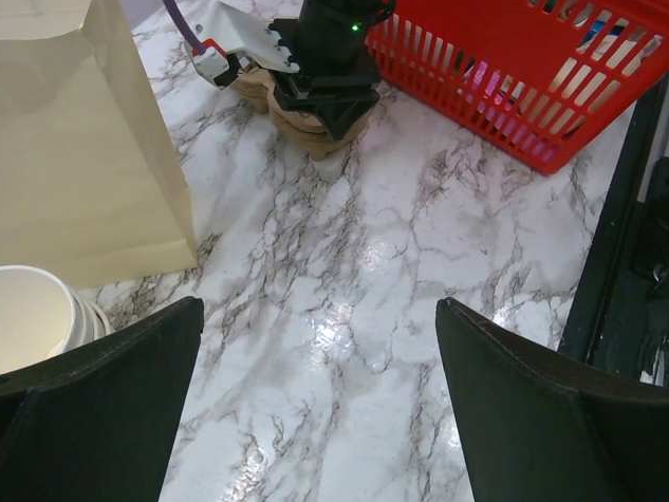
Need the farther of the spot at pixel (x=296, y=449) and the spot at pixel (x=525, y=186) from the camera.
spot at pixel (x=525, y=186)

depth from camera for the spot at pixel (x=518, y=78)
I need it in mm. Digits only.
453

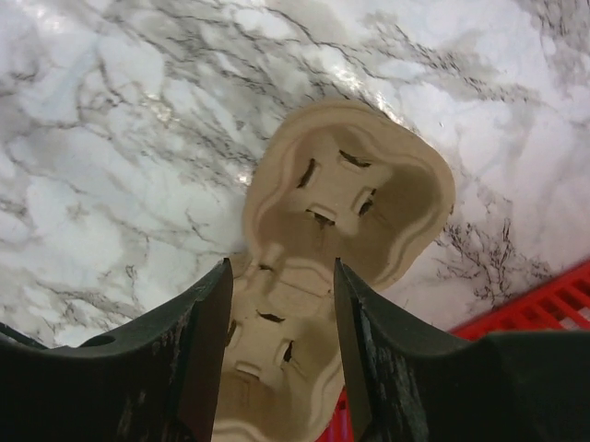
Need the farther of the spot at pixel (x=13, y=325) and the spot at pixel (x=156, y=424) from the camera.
spot at pixel (x=13, y=325)

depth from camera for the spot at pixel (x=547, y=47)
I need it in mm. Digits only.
226

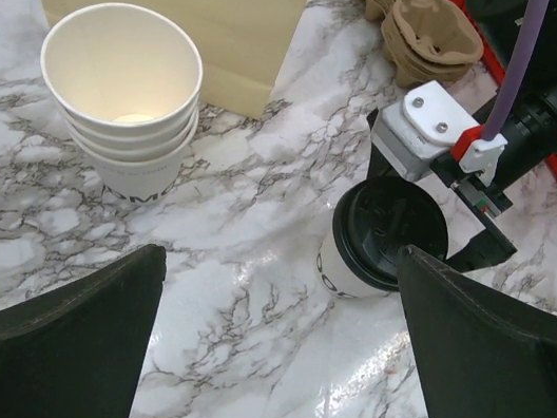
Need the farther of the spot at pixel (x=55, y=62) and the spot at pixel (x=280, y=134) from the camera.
spot at pixel (x=280, y=134)

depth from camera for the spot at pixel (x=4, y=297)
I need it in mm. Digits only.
329

